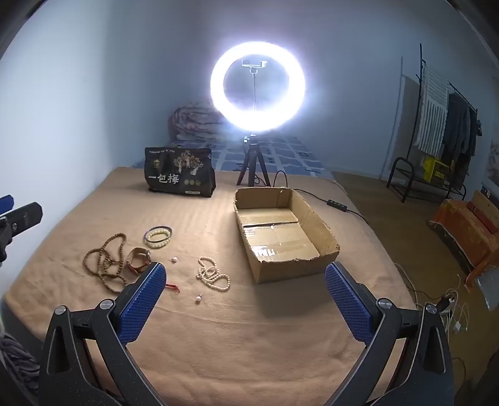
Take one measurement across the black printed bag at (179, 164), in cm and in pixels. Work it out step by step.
Real size: about 14.1 cm
Edge pixels: (179, 194), (180, 147)
Size in pixels = sqrt((180 - 179)^2 + (194 - 147)^2) = 47 px
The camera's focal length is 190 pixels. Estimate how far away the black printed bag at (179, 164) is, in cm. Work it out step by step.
Depth = focal length * real size / size in pixels = 190 * 14.1 / 47 = 57.0 cm
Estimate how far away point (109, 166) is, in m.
0.648
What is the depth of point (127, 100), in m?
0.667
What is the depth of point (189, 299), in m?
0.284
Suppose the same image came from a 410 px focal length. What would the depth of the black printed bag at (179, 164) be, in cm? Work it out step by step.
Depth = focal length * real size / size in pixels = 410 * 14.1 / 47 = 123.0 cm
